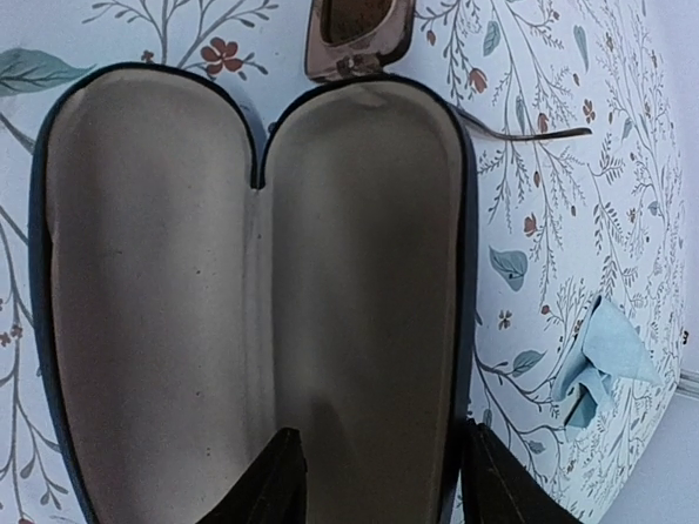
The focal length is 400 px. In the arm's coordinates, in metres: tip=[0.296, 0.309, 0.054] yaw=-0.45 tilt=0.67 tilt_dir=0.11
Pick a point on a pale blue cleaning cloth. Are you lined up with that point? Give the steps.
Pale blue cleaning cloth: pixel (609, 350)
Spot straight below the gripper: (361, 427)
Offset right in the picture ≈ 0.212 m
Offset up in the picture ≈ -0.044 m (measured in the arm's xy plane; from this camera angle, the point appears above the landing spot)
Picture right, in the arm's axes = (cos(yaw), sin(yaw)) = (cos(-0.45), sin(-0.45)) = (0.900, -0.435)
Picture up, in the arm's axes = (-sin(yaw), cos(yaw)) = (0.435, 0.900)
Move = offset right × picture right + offset up × picture up = 0.212 × (0.900, -0.435) + (-0.044) × (0.435, 0.900) = (0.172, -0.132) m
New position = tip + move = (0.296, 0.309) + (0.172, -0.132) = (0.468, 0.177) m
Distance to move = √(0.172² + (-0.132)²) = 0.217 m
Lined up (within 0.02 m)? 0.217 ≥ 0.02, so no
